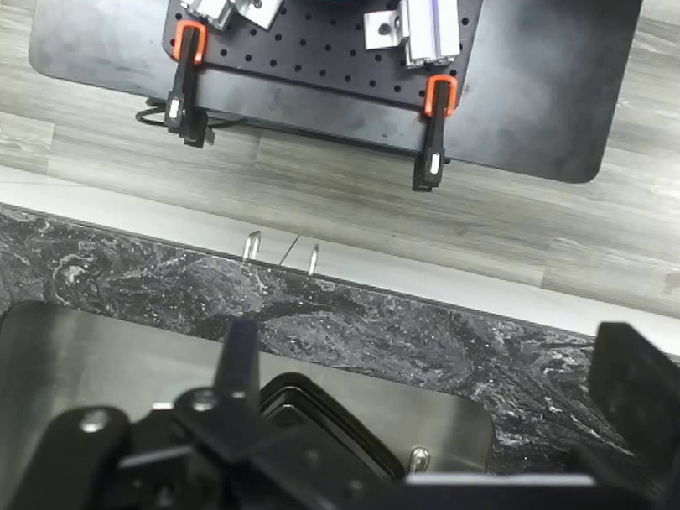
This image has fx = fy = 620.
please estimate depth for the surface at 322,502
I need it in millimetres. About 81 mm.
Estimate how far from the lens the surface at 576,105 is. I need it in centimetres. About 63.0 cm.
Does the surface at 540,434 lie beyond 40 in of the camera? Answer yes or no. No.
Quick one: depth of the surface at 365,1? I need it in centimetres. About 61.5 cm.
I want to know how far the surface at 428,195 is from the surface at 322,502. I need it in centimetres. About 132.1 cm.
